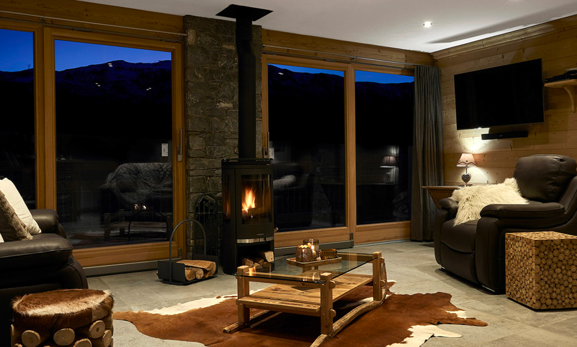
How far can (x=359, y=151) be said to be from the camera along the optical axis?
20.2 feet

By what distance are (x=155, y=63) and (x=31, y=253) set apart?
3.07m

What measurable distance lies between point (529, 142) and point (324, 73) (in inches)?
99.5

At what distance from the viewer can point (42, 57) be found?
425cm

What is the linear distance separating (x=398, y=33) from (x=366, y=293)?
3.23 m

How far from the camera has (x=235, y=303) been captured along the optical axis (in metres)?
3.40

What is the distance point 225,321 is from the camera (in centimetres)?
300

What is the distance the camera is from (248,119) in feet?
15.2

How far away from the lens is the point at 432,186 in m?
5.91

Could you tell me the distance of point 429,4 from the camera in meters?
4.58

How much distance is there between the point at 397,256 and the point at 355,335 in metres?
2.65

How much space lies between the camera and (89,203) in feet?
14.8

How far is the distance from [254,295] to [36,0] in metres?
3.29

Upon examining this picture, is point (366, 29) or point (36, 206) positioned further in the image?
point (366, 29)

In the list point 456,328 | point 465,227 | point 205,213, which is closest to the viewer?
point 456,328

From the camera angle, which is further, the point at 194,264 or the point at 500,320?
the point at 194,264

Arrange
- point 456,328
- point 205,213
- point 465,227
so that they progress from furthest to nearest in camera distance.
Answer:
point 205,213
point 465,227
point 456,328

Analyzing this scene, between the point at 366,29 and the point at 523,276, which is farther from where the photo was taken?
the point at 366,29

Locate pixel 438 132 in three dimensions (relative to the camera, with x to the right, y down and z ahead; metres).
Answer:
(2.03, -0.56, 6.43)

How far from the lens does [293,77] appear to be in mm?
5688

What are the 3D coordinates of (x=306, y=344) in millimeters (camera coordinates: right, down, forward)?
(97, 941, 2615)

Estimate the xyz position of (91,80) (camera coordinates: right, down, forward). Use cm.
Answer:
(-189, -90, 455)

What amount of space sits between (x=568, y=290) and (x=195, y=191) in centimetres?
330
